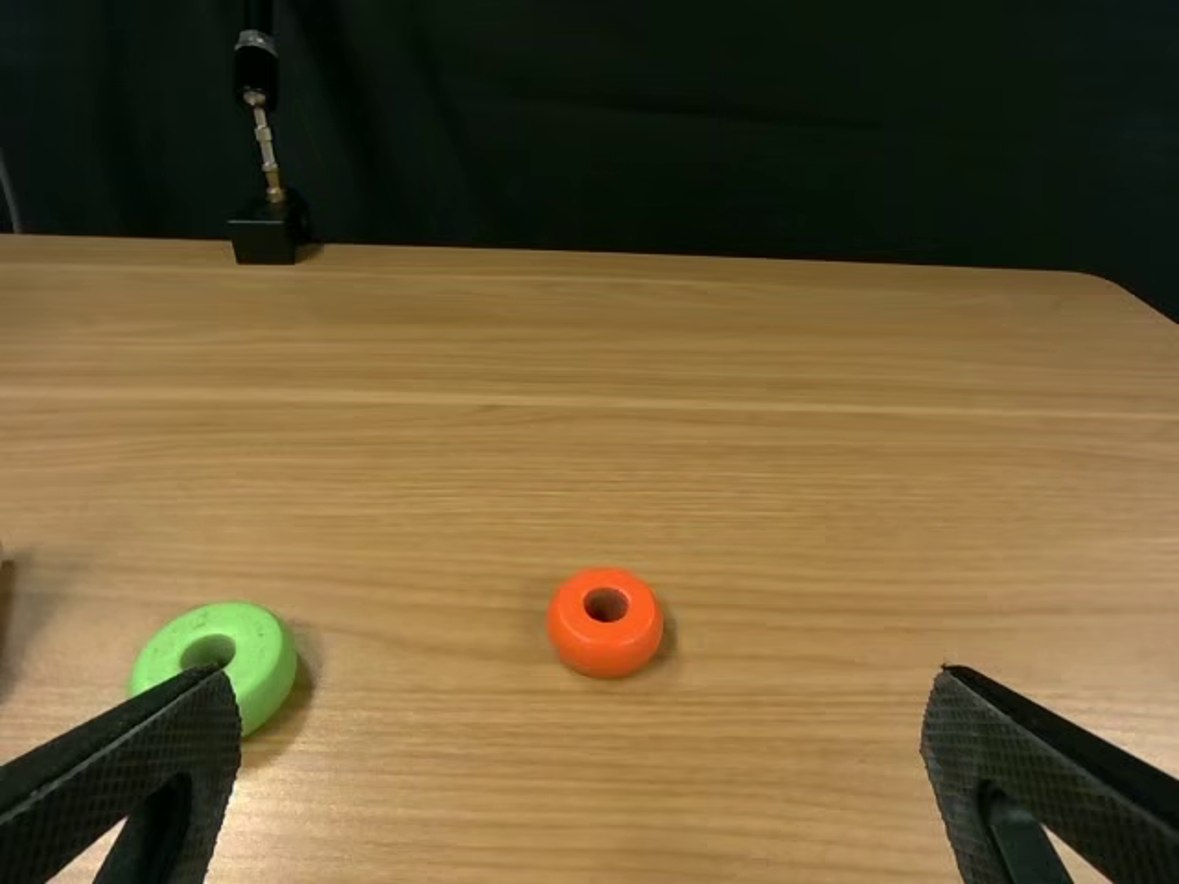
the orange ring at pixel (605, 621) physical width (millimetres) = 42
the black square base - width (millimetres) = 60
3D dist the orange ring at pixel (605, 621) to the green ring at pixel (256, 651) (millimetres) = 125
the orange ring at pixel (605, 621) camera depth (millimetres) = 276
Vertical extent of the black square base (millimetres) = 35
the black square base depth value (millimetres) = 549
